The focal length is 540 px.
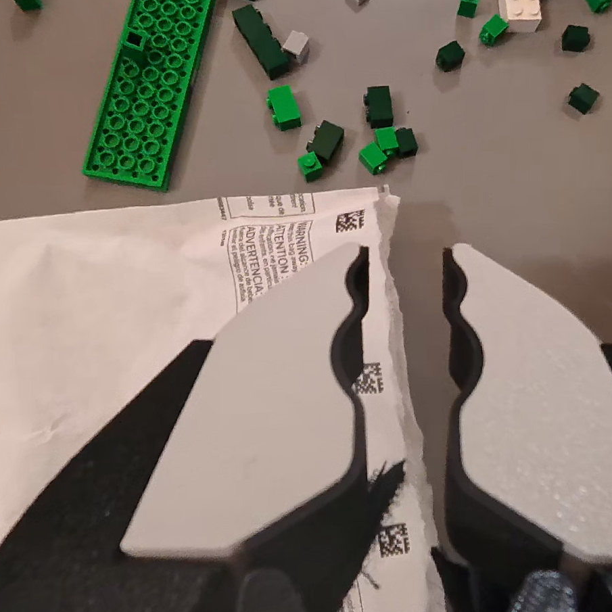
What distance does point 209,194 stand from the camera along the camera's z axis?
0.24 metres

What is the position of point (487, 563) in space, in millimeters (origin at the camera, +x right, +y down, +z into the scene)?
(25, 35, 71)

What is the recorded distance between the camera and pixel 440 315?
22.4 centimetres

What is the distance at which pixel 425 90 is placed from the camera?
0.24 metres

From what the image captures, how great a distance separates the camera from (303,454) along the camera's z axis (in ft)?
0.25

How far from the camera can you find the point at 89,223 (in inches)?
8.47

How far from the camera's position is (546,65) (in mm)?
238

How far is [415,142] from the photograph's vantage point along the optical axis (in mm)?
228

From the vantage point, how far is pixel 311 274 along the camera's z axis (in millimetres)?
114

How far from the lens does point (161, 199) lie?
0.24 metres
